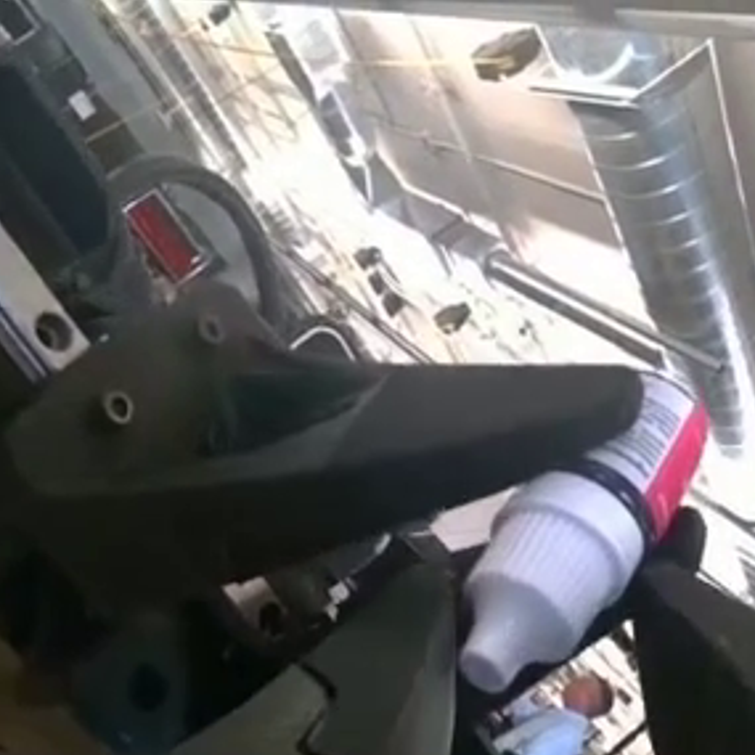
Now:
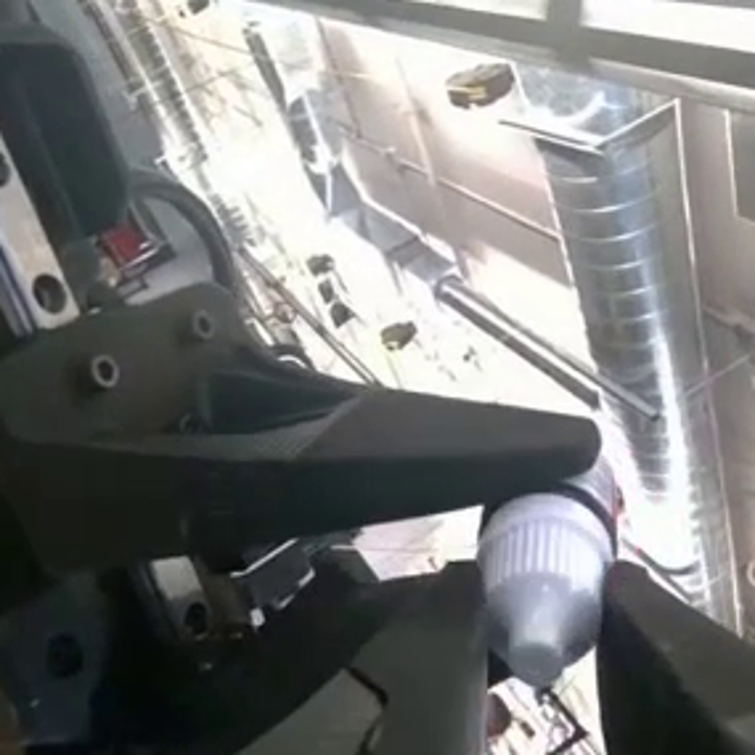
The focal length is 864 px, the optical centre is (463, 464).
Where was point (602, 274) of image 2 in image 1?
[652, 230]
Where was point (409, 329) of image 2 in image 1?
[462, 310]
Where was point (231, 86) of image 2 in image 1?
[261, 91]
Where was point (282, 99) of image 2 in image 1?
[312, 97]
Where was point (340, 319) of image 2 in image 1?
[393, 308]
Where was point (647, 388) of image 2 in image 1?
[710, 340]
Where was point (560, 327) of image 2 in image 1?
[614, 289]
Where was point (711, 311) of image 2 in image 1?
out of view
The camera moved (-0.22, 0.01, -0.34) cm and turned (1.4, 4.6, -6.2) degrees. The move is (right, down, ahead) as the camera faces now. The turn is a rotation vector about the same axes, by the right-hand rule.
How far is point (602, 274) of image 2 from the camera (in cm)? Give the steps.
Same point in image 1: (652, 230)
Lens distortion: small
With the camera's turn undone = (652, 230) rotated by (-1.4, -4.6, 6.2) degrees = (602, 273)
Shift in y = 273 − 274 = -1 px, too small to triangulate
Depth ≈ 279.7 cm
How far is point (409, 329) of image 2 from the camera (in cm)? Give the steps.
Same point in image 1: (462, 310)
Lens distortion: small
With the camera's turn undone = (462, 310) rotated by (-1.4, -4.6, 6.2) degrees = (408, 328)
Shift in x = 408 − 409 = -1 px, too small to triangulate
Depth ≈ 442.6 cm
